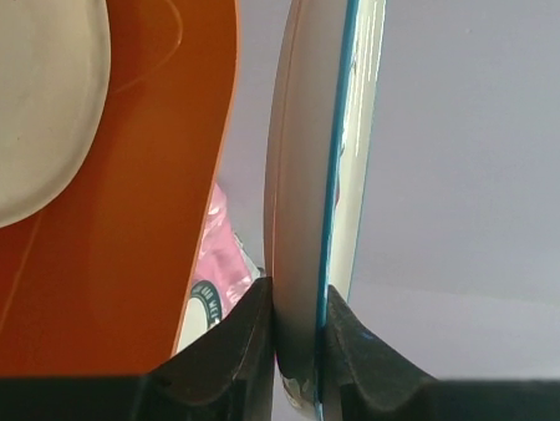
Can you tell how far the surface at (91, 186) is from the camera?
32.1 cm

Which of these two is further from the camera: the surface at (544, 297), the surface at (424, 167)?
the surface at (544, 297)

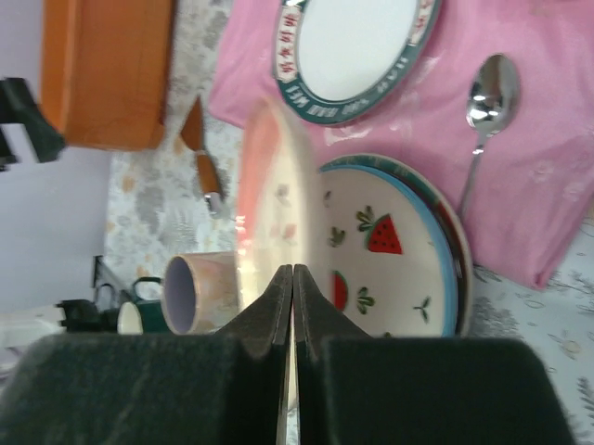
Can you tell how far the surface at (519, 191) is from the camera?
24.2 cm

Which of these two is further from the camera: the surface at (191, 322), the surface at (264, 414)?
the surface at (191, 322)

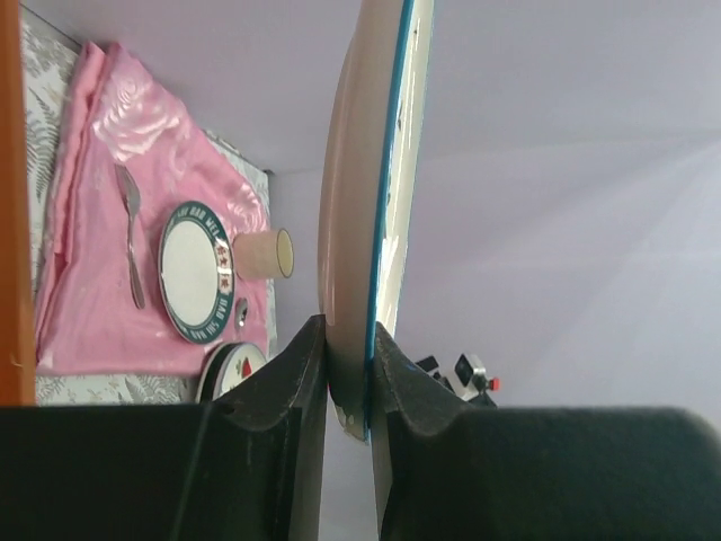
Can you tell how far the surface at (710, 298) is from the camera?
85.8 cm

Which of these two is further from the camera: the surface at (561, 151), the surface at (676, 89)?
the surface at (561, 151)

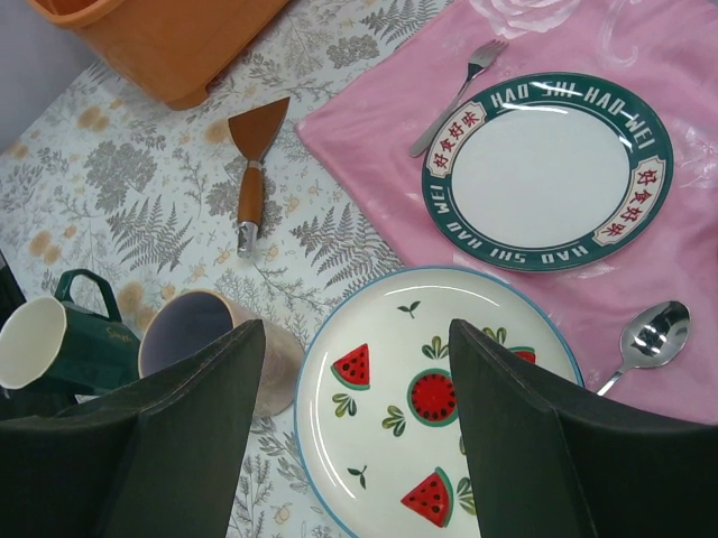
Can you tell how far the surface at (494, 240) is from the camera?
37.8 cm

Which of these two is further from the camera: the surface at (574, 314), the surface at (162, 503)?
the surface at (574, 314)

